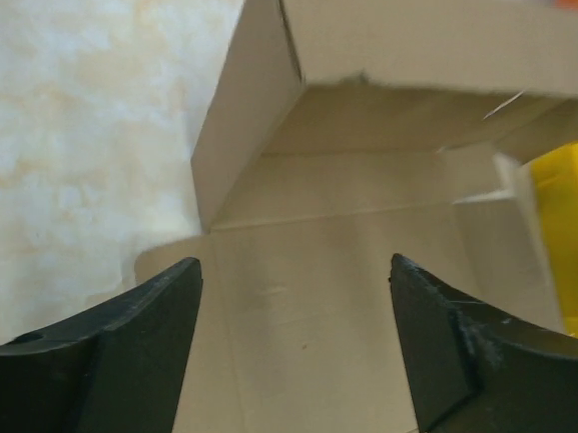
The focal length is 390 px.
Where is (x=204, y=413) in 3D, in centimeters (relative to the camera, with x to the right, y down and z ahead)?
(-5.5, 13.0, 25.6)

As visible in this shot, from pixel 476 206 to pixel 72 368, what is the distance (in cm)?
41.7

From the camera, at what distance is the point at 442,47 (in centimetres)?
17.1

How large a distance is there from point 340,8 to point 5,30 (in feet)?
0.851

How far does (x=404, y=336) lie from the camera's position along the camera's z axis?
12.7 cm

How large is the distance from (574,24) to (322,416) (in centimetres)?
30.3

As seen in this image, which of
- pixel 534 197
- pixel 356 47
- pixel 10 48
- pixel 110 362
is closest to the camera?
pixel 110 362

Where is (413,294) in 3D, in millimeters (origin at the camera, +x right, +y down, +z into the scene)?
(38, 24, 118)

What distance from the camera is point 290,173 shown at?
333 mm

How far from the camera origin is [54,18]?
11.54 inches

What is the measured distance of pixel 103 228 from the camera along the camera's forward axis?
265 millimetres

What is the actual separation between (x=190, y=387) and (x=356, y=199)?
0.202 meters

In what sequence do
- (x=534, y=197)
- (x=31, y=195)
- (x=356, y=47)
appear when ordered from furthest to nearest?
1. (x=534, y=197)
2. (x=31, y=195)
3. (x=356, y=47)

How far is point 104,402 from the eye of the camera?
7.6 cm

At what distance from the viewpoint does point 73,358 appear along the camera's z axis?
6.6 cm

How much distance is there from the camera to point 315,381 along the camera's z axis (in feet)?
0.953

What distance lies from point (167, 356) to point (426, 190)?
0.332m

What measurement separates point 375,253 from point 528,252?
202 millimetres

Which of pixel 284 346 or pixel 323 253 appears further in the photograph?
pixel 323 253

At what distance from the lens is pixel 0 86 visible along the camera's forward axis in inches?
10.44

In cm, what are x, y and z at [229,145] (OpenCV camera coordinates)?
(-3.2, -3.9, 21.6)

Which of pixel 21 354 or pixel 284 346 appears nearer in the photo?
pixel 21 354
